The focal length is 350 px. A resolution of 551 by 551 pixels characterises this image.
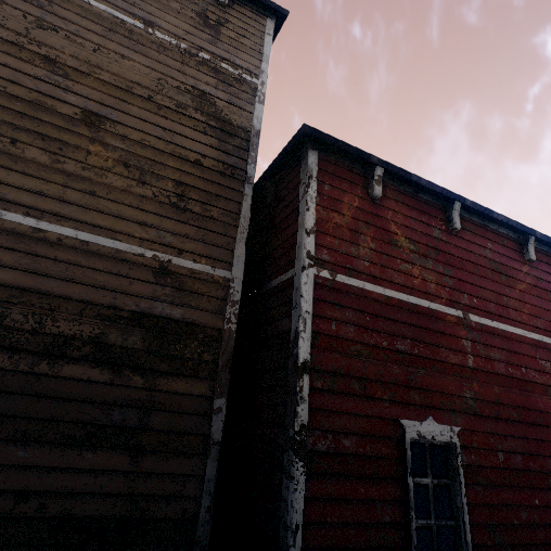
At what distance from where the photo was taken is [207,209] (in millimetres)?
5172

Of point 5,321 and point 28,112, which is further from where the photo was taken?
point 28,112

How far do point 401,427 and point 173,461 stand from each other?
281cm

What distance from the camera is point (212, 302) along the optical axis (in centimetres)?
478

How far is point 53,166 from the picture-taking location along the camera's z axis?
4240mm

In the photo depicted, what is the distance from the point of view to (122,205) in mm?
4554

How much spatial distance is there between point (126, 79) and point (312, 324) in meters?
4.68

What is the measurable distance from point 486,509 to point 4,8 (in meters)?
9.49

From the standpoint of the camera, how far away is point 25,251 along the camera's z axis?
382cm

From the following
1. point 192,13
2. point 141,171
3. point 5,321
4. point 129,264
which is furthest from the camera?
point 192,13

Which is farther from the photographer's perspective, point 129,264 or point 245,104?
point 245,104

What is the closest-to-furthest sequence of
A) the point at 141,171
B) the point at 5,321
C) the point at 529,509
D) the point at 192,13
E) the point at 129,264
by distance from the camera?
1. the point at 5,321
2. the point at 129,264
3. the point at 141,171
4. the point at 529,509
5. the point at 192,13

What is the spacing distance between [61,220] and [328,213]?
357 centimetres

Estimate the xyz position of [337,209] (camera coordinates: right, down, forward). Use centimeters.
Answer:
(90, -97, 518)

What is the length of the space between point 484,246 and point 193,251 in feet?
17.4

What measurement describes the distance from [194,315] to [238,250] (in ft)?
3.95

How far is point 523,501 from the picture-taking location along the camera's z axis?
203 inches

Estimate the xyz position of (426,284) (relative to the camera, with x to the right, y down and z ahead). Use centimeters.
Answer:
(233, 13, 562)

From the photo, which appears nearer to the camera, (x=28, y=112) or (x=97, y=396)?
(x=97, y=396)

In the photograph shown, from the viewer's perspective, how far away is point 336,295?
469 cm

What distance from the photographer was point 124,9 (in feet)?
18.1

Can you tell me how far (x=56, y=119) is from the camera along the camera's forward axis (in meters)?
4.44

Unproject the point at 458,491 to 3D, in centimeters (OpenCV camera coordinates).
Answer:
(227, 271, 467)
